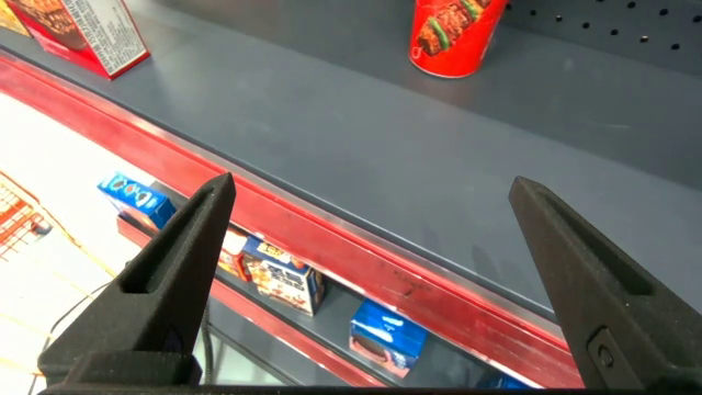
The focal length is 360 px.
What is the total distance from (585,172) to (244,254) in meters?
0.432

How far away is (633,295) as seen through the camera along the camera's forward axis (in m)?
0.074

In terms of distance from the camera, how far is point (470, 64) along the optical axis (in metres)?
0.340

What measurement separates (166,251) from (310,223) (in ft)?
0.628

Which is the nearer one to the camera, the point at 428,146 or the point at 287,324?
the point at 428,146

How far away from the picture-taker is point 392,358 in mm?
484

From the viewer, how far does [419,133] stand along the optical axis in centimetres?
30.6

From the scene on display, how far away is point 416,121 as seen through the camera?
31.3 centimetres

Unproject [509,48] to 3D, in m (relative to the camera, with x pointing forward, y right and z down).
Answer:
(0.379, 0.172, -0.153)

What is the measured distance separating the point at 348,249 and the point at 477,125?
0.158m

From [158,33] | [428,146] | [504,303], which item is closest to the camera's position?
[504,303]

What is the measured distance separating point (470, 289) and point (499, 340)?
4.3 cm

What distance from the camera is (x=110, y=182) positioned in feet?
2.200

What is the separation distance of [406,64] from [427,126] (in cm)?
8.6

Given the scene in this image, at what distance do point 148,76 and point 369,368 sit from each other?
0.488 metres

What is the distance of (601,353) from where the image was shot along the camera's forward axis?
0.254 ft

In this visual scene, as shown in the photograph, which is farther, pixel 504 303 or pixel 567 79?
pixel 567 79

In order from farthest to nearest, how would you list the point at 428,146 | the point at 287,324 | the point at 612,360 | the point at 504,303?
the point at 287,324, the point at 428,146, the point at 504,303, the point at 612,360

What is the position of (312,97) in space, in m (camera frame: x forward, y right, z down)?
(0.324, -0.032, -0.086)

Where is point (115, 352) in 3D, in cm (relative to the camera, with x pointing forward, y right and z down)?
(6.0, -3.9, 2.7)

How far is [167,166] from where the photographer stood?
0.322m

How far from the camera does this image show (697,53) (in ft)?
1.126

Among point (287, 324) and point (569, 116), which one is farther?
point (287, 324)
